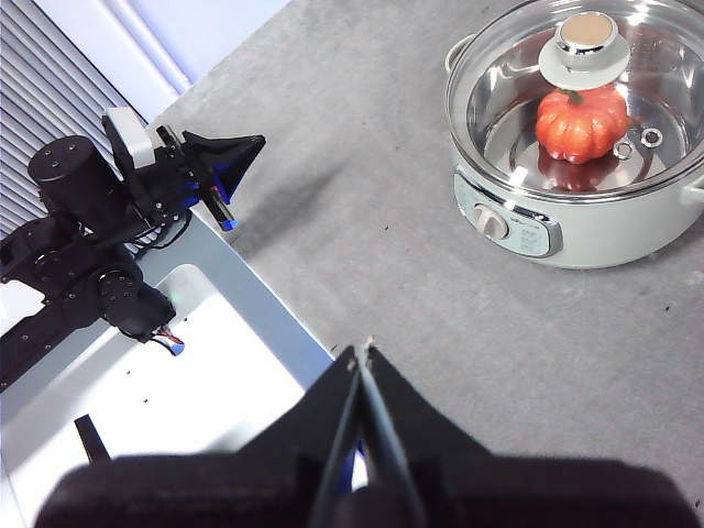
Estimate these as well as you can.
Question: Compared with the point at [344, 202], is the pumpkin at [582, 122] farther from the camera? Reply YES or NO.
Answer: NO

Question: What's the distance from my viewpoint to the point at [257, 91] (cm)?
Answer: approx. 79.7 centimetres

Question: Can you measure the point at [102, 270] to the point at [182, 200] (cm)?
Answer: approx. 10.2 centimetres

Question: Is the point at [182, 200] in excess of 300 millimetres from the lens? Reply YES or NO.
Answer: YES

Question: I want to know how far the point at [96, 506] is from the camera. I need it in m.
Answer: approx. 0.052 metres

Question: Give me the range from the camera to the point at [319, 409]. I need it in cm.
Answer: approx. 9.3 centimetres

